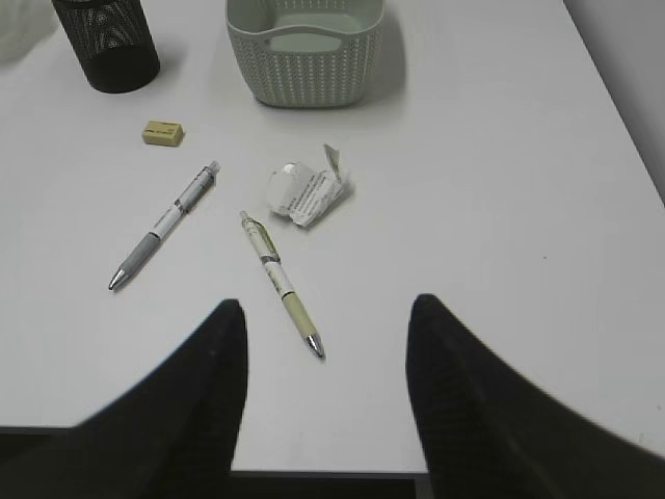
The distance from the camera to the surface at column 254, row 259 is 16.0 inches.
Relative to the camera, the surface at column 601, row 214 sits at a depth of 16.9 inches.
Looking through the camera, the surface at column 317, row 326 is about 14.6 inches away.
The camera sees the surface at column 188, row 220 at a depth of 17.1 inches.
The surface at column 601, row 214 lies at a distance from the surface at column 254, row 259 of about 11.4 inches.
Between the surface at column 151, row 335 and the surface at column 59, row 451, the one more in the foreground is the surface at column 59, row 451.
